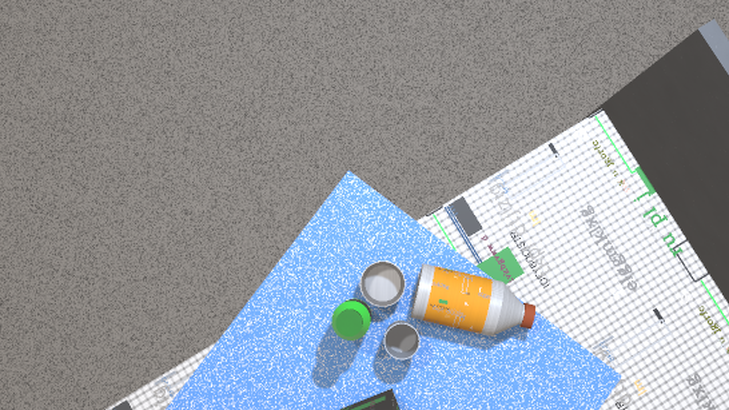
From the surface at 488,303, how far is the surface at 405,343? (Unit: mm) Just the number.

129

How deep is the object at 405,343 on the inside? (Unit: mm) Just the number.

68

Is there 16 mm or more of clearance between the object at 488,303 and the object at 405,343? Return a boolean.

False

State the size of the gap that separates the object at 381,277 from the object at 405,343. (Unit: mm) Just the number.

22

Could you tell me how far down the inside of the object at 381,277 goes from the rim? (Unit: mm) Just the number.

44

